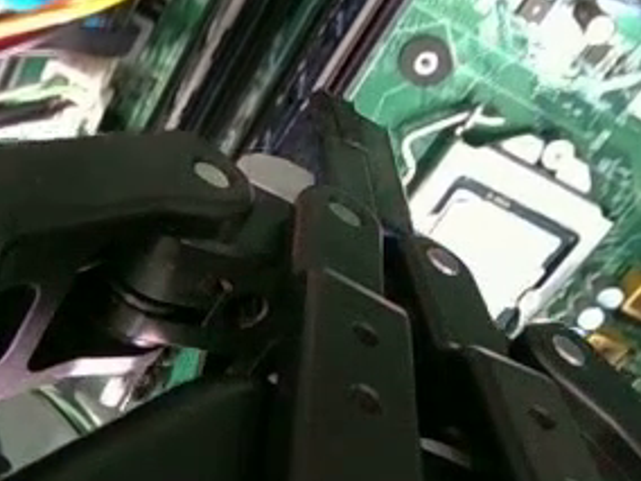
Q1. How far is the spot at (624, 357) from the spot at (493, 127), in cm? Use a full sentence.
A1. In the real scene, the spot at (624, 357) and the spot at (493, 127) are separated by 8.1 centimetres, point to point.

Q2. How long would a straight line from the spot at (267, 120) to the spot at (145, 179) be, in cm? Use a full sentence.
A2. Measured in 3D, the distance from the spot at (267, 120) to the spot at (145, 179) is 9.9 centimetres.

Q3. is the spot at (536, 391) closer than 5 centimetres to the camera
True or false?
A3. False.

Q4. How far back from the lens is the spot at (238, 14), in cm? Use a full sentence.
A4. Along the camera's viewing axis, the spot at (238, 14) is 19.0 centimetres out.

Q5. Going by depth from the camera, is the spot at (267, 120) the nearer one relative to the spot at (624, 357)? True or false?
A5. True.

Q6. Which one's nearer, the spot at (493, 127) or the spot at (145, 179)? Use a full sentence.
A6. Between the spot at (145, 179) and the spot at (493, 127), the nearer to the camera turns out to be the spot at (145, 179).

Q7. How much distance separates the camera from the spot at (596, 231), in cm? Tell me briefly.
A7. The spot at (596, 231) is at a depth of 22.0 centimetres.

